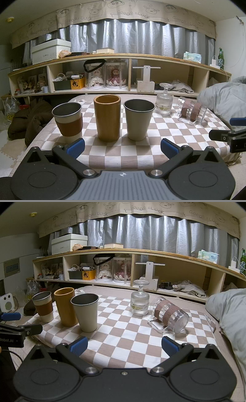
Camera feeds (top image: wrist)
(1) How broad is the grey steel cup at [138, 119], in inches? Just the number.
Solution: 2.6
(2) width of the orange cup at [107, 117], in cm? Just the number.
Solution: 6.5
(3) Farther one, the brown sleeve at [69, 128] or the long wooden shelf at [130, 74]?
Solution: long wooden shelf
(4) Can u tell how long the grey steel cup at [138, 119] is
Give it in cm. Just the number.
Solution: 12.0
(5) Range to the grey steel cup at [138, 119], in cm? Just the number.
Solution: 28.2
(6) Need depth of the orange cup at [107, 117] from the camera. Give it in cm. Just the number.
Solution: 28.5
